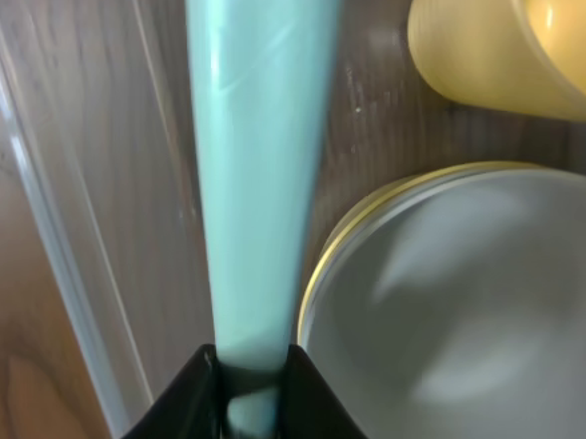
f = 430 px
Operator: Let me know the depth of pixel x=359, y=148.
Robot: 184 mm.
Operator: Now find how far pixel x=326, y=278 is from pixel x=359, y=148.
Robot: 70 mm.
Operator: How far apart, point to point, are pixel x=557, y=6 and pixel x=535, y=374?
Robot: 134 mm.
